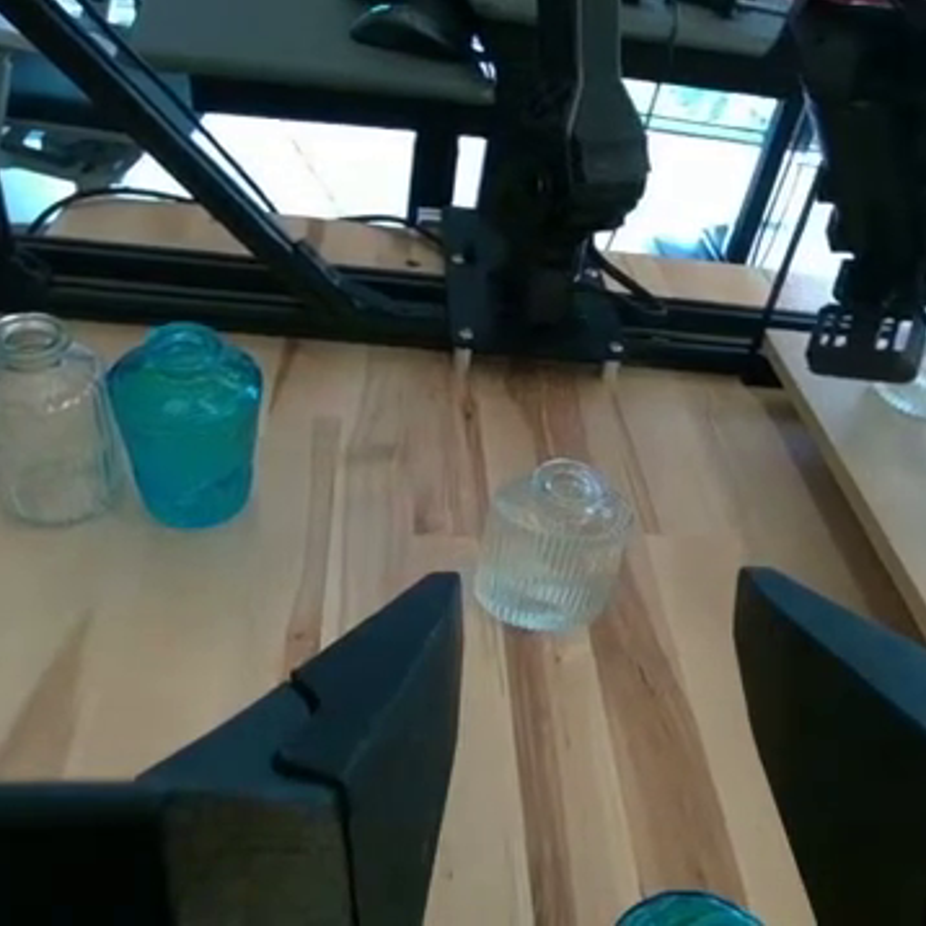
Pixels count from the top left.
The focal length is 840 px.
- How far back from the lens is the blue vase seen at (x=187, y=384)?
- Its depth is about 386mm.
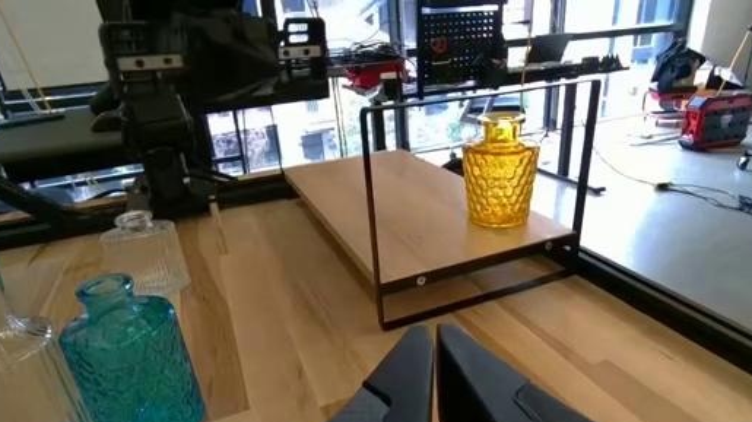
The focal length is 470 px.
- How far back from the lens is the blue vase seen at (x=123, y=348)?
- Its depth is about 263mm.
